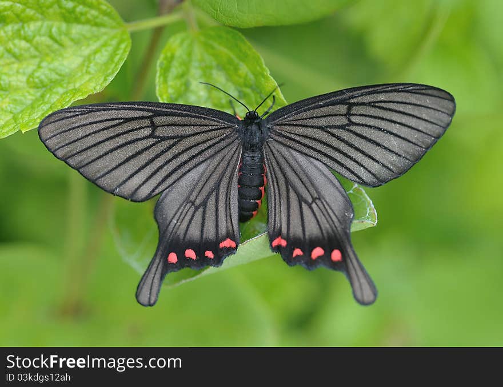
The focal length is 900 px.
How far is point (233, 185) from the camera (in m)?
0.205
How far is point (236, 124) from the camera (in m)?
0.204
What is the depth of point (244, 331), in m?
0.265
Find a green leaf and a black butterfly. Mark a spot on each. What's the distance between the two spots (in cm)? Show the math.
Green leaf: pixel (214, 69), depth: about 20.1 cm
Black butterfly: pixel (250, 160), depth: about 20.3 cm
Gap across the image: about 2.2 cm
Depth gap = 20.3 - 20.1 = 0.2 cm
Straight-line distance = sqrt(gap across the image^2 + depth gap^2) = sqrt(2.2^2 + 0.2^2) = 2.2 cm
